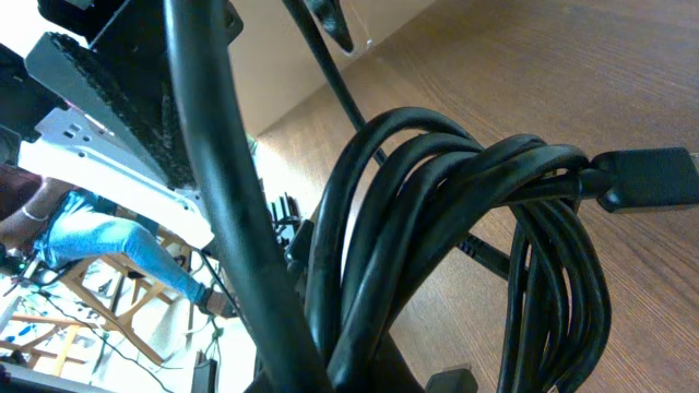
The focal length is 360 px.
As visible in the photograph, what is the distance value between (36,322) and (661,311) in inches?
114.88

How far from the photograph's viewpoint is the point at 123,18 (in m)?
0.16

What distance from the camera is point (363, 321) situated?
0.06m

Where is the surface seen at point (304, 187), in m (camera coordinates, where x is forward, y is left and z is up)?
(0.698, 0.083, 0.017)

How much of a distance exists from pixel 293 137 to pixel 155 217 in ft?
1.62

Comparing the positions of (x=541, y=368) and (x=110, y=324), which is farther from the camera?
(x=110, y=324)

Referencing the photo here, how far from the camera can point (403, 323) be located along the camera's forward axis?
40.8 centimetres

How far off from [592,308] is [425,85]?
628 millimetres

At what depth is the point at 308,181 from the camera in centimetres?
69.9

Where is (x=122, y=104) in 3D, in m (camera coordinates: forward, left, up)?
(0.154, 0.098, 0.040)

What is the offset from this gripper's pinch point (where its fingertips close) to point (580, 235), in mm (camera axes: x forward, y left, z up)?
(15, -73, 23)

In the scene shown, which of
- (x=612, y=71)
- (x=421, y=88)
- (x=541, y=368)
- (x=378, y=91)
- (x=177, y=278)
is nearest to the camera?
(x=541, y=368)

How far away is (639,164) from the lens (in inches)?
3.41

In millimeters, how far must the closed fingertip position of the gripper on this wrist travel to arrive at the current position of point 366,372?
33

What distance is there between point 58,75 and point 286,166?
25.16 inches

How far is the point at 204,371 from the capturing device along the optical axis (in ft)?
5.44

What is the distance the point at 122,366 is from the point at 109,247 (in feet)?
3.63

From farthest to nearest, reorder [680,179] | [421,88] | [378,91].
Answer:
[378,91], [421,88], [680,179]

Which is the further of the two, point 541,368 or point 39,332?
point 39,332

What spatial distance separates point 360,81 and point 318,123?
0.15m

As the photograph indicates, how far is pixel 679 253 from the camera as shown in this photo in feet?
1.01

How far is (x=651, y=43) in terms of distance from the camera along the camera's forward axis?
1.522ft

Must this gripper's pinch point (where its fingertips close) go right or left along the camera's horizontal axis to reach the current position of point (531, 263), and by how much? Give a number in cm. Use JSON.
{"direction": "right", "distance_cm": 6.3}

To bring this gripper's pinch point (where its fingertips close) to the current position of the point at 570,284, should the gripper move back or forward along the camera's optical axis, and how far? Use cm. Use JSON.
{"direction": "forward", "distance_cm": 2.3}

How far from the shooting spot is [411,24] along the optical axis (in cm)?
89.2

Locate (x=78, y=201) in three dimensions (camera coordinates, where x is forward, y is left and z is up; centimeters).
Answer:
(155.3, 118.6, -2.3)

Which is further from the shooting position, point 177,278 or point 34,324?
point 34,324
